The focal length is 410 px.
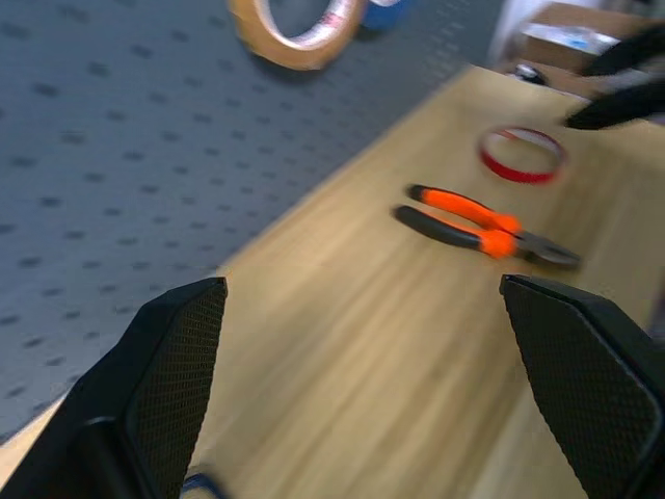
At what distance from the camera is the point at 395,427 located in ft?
0.825

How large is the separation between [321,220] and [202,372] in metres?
0.279

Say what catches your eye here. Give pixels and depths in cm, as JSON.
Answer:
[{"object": "pliers", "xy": [497, 243], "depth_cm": 33.3}]

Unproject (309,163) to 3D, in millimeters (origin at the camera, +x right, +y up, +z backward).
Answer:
(-20, 75, -350)

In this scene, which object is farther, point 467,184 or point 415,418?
point 467,184

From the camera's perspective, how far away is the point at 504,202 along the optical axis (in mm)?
378

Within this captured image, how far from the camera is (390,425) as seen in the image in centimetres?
25.2

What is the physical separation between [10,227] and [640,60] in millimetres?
453

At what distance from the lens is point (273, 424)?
253 mm

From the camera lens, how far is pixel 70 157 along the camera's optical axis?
19.4 centimetres

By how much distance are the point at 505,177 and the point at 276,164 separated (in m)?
0.227

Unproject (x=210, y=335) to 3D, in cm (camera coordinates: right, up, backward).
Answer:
(-2.8, -1.9, -9.2)

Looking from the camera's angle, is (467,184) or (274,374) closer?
(274,374)

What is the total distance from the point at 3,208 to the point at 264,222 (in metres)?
0.185

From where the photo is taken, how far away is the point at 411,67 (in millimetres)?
408

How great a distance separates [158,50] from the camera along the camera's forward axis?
201 millimetres

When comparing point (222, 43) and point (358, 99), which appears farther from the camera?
point (358, 99)

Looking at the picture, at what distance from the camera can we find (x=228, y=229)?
0.309 meters
